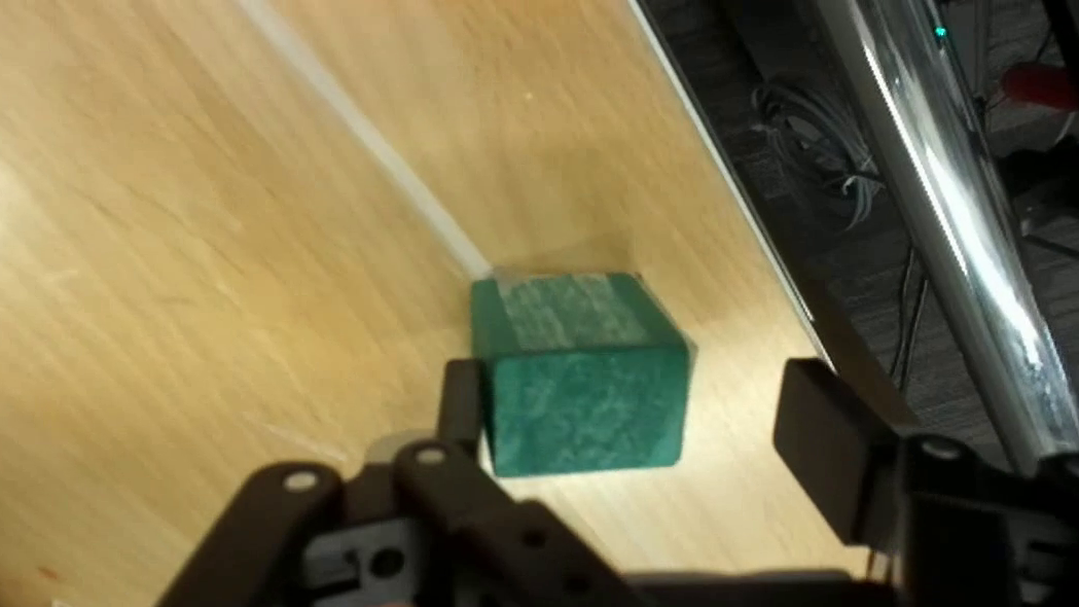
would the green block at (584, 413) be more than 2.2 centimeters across Yep
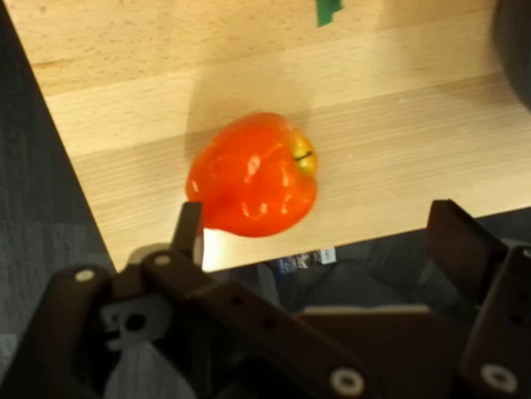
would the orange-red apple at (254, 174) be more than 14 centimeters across Nope
